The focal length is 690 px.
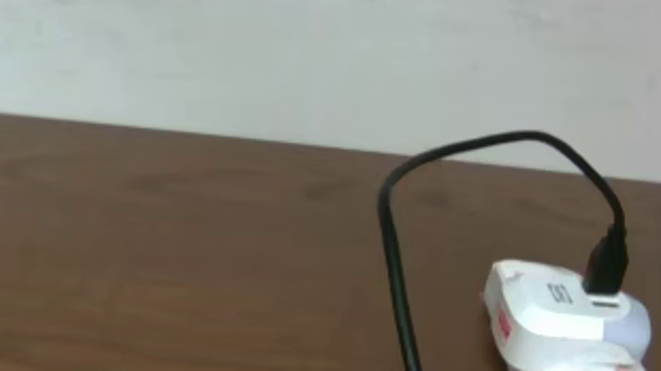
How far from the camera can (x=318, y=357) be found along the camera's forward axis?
1.205 feet

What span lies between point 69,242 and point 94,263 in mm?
31

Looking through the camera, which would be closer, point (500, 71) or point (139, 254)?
point (139, 254)

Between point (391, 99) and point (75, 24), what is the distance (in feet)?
0.902

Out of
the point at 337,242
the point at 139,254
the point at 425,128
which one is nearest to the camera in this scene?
the point at 139,254

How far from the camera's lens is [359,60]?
0.596m

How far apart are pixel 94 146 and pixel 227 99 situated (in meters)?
0.121

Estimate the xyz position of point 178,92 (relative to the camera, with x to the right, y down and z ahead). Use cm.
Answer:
(-13.4, -8.0, 60.4)

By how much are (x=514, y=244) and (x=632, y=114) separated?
0.200 m

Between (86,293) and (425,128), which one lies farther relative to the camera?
(425,128)

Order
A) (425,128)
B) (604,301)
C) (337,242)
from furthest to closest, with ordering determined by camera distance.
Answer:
(425,128) → (337,242) → (604,301)

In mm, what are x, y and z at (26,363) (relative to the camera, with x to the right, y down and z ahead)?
(-155, 91, 334)

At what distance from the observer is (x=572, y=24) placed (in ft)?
1.921

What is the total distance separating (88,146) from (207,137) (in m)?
0.103

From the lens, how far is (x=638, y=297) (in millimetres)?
461

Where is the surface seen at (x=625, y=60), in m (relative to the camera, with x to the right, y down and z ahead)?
(0.239, -0.100, 0.599)

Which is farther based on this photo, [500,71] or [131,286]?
[500,71]

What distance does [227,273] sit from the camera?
426 mm

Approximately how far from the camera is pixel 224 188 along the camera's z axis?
1.742ft

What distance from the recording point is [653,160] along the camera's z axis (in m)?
0.638

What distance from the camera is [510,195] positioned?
57.3 centimetres

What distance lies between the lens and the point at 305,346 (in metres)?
0.373

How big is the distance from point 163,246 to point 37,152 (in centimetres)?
17.7
